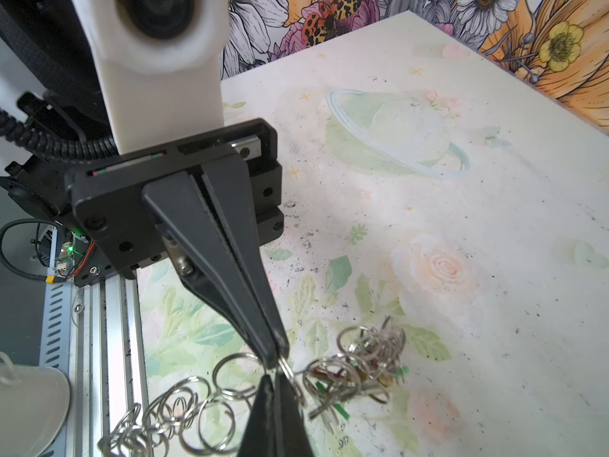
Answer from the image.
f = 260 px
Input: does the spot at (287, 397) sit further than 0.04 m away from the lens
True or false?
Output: True.
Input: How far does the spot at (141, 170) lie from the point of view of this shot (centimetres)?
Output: About 10.2 cm from the camera.
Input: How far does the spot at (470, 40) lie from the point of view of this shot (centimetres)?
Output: It's 60.7 cm away.
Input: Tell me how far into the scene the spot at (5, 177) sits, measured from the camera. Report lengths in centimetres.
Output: It's about 23.6 cm away.
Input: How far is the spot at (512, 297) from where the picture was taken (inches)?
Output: That's 12.5 in.
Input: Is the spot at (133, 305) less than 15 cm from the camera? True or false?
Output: False.
